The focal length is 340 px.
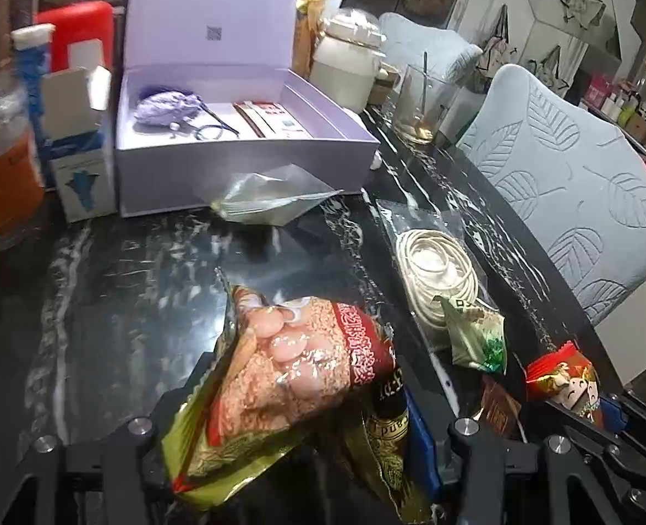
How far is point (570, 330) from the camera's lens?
284 mm

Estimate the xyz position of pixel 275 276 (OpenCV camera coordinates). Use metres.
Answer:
(-0.032, 0.009, 0.227)

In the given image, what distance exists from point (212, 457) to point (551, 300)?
0.369 metres

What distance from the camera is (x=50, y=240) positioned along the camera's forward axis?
7.38 inches

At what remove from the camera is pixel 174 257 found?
213 millimetres

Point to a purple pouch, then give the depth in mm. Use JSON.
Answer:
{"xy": [167, 107], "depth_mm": 302}

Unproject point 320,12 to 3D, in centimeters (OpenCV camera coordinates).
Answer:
(0.3, -35.5, 38.6)

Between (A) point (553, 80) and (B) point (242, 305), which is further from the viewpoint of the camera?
(A) point (553, 80)

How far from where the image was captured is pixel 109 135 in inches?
7.83

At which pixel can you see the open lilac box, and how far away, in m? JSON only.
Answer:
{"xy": [246, 164], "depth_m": 0.246}

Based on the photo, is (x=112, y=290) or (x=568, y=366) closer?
(x=568, y=366)

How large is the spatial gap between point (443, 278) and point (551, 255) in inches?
12.18

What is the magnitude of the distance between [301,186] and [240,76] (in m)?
0.261

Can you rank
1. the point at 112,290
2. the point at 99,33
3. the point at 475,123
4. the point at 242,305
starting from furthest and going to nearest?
the point at 475,123 → the point at 99,33 → the point at 112,290 → the point at 242,305

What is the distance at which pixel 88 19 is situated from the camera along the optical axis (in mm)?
185

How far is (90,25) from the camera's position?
0.626ft

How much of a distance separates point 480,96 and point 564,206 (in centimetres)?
193.6

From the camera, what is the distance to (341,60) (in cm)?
40.1

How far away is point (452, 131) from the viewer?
6.443 feet
